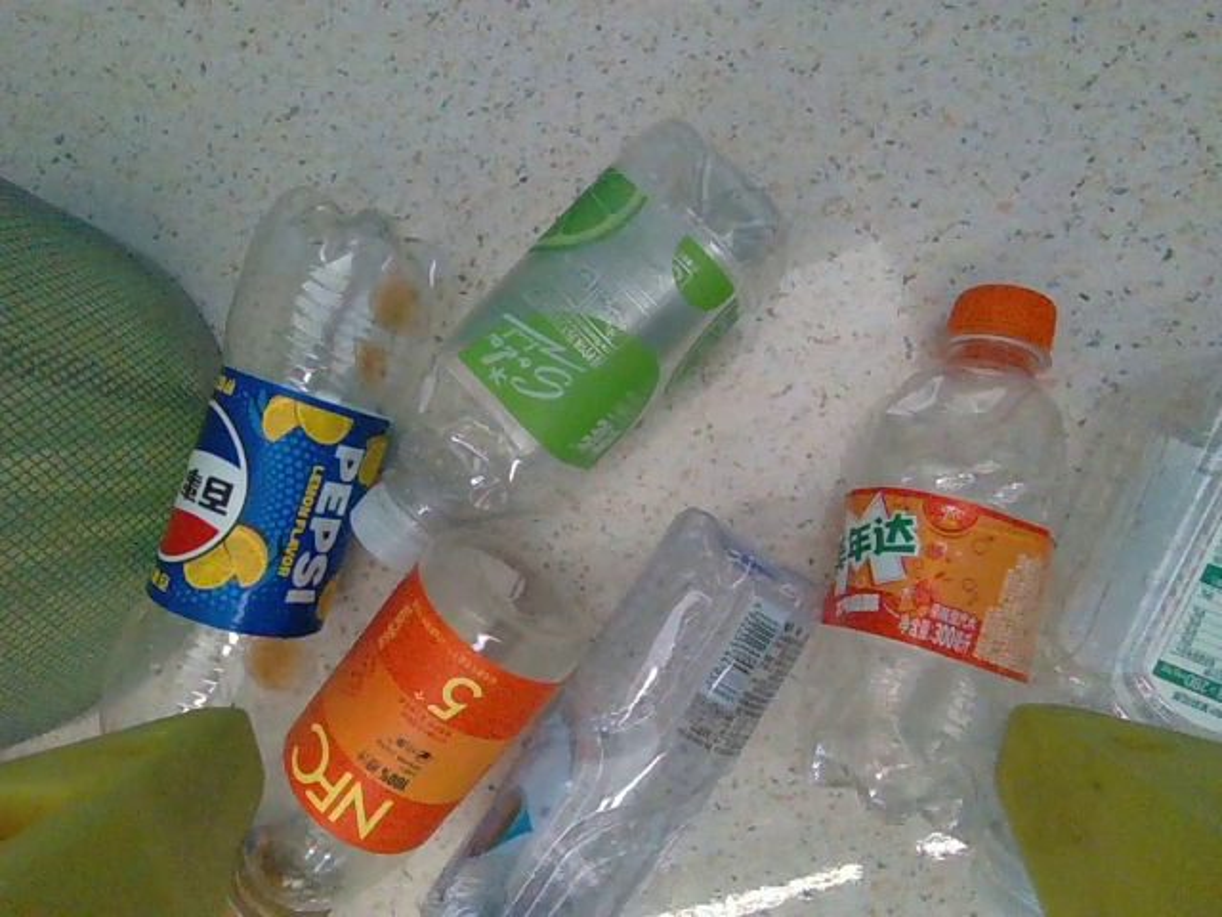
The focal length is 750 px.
Which of the two gets the larger horizontal pixel coordinate, the orange-capped bottle at <946, 554> or the green-label bottle at <592, 363>? Answer: the orange-capped bottle
Suppose the image is a map with north at the bottom. Is the orange-capped bottle at <946, 554> north of the orange NFC bottle at <411, 717>? Answer: no
Interpolating halfway from the orange-capped bottle at <946, 554> toward the orange NFC bottle at <411, 717>, is the new point to the left or right of where you started? Answer: left
To bring the orange NFC bottle at <411, 717> to the middle of the view, should the viewport pan right or left? Answer: left
Is it accurate to tell a viewer of this photo that the green-label bottle at <592, 363> sits on the left side of the Pepsi bottle at <268, 497>? Answer: no
